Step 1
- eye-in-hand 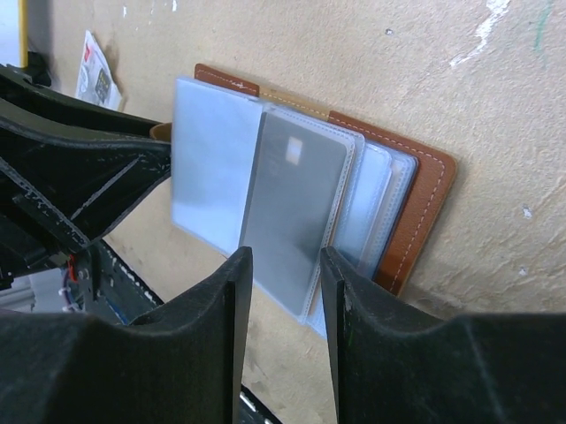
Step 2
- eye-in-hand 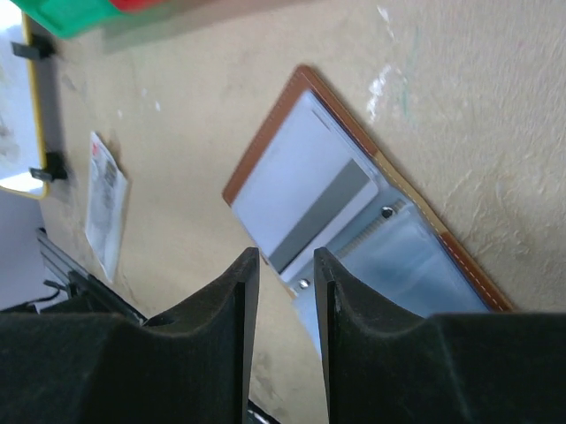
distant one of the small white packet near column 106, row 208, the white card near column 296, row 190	The small white packet
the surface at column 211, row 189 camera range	0.25m
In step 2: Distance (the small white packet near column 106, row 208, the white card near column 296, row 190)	0.28m
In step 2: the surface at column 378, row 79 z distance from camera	0.14m
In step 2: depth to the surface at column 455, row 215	0.14m
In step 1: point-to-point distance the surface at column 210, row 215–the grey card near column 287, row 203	0.06m
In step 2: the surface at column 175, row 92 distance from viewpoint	0.25m
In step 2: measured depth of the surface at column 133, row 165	0.32m
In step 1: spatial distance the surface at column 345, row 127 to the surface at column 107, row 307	0.37m
